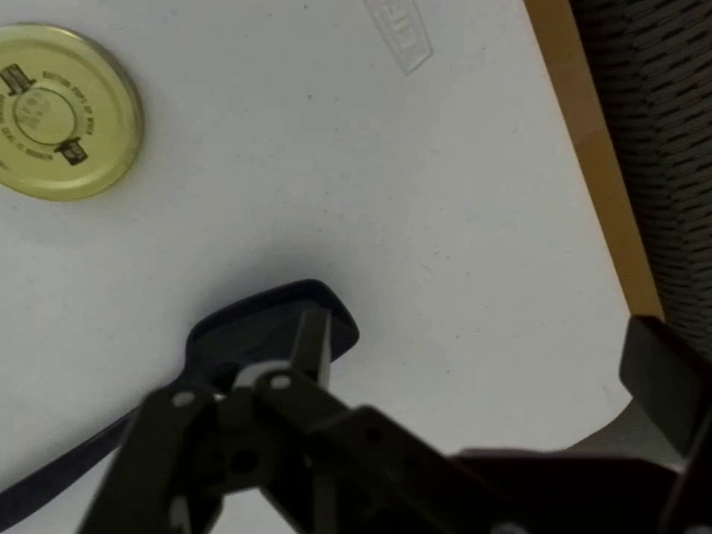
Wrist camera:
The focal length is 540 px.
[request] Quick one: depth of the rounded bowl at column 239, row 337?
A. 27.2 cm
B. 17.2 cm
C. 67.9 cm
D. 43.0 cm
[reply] A
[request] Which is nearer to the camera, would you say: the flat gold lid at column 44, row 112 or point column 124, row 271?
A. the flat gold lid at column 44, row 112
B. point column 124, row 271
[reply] A
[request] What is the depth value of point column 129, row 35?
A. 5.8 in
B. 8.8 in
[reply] B
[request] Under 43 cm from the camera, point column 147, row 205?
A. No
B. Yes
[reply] B
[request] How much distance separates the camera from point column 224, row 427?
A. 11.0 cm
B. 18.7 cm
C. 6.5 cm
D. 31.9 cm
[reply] A
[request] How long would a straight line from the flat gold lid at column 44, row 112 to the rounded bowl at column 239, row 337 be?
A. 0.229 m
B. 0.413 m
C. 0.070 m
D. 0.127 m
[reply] D
